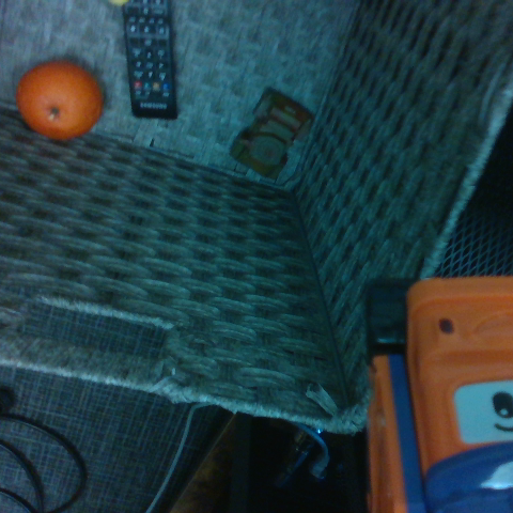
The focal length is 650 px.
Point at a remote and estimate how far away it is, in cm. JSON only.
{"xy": [151, 64], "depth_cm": 64.2}
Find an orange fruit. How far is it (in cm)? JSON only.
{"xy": [59, 100], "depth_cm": 61.2}
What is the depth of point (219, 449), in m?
0.86
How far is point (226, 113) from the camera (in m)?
0.68
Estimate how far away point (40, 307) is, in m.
0.46
